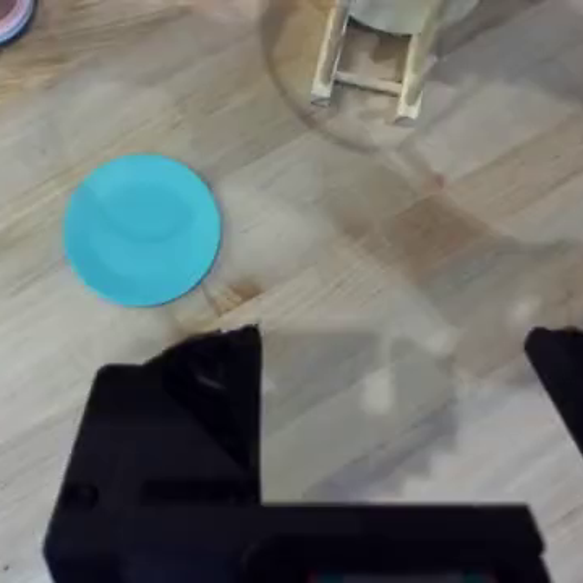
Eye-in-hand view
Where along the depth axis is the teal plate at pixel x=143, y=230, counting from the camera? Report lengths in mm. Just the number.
437
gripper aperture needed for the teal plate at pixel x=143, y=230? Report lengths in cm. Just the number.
11.5
